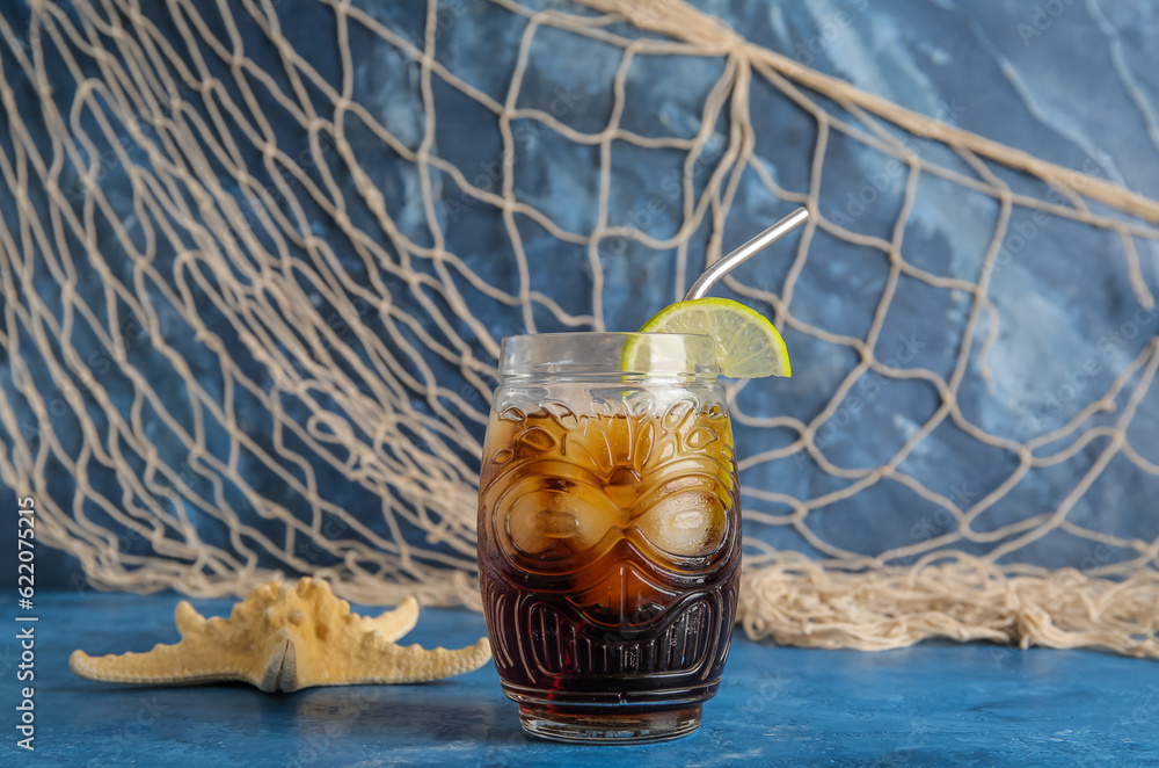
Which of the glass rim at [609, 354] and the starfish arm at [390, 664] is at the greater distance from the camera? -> starfish arm
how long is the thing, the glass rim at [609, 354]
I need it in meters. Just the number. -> 0.067
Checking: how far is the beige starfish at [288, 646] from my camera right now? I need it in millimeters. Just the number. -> 565
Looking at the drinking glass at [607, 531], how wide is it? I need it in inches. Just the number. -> 3.2
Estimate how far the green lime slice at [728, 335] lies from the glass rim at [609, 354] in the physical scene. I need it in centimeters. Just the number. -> 5.4
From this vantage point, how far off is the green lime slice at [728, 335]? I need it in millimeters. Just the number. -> 535
